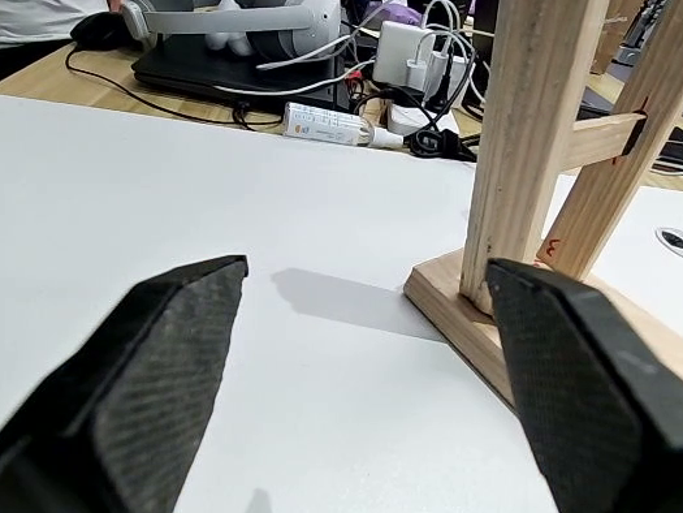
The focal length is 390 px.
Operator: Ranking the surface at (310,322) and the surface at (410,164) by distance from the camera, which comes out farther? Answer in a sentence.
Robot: From the camera's viewpoint, the farther of the surface at (310,322) and the surface at (410,164) is the surface at (410,164).
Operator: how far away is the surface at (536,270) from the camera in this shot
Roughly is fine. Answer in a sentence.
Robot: From the viewpoint of this photo, the surface at (536,270) is 8 centimeters away.
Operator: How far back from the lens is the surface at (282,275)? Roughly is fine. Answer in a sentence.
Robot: The surface at (282,275) appears at a camera distance of 30 centimeters.
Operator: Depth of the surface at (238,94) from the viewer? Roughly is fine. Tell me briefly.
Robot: The surface at (238,94) sits 52 centimeters from the camera.
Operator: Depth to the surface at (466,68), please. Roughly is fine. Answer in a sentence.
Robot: In camera coordinates, the surface at (466,68) has a depth of 53 centimeters.
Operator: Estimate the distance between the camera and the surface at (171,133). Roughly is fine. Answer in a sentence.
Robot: The camera sees the surface at (171,133) at a depth of 43 centimeters.
